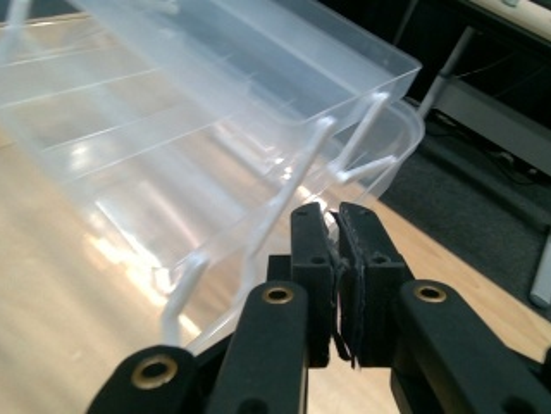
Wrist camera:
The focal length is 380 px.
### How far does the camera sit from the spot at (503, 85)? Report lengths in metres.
1.576

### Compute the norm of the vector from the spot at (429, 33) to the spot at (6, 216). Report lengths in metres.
1.912

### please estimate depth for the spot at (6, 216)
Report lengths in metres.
0.339

